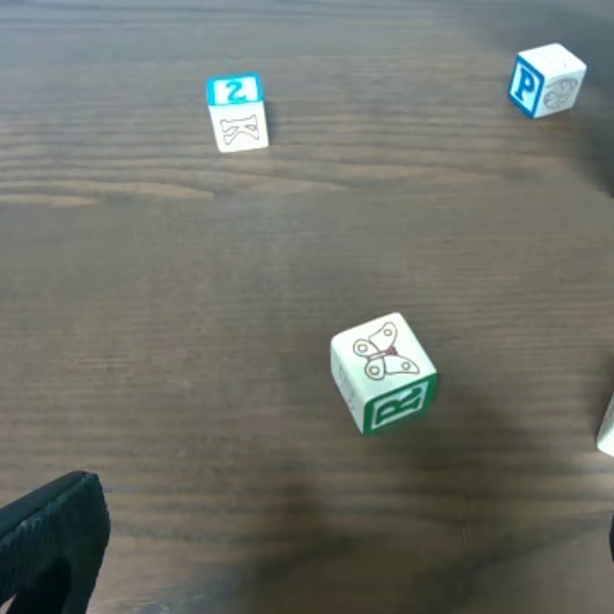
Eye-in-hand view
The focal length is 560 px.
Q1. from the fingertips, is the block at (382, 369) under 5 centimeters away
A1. nope

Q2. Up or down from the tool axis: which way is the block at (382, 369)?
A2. down

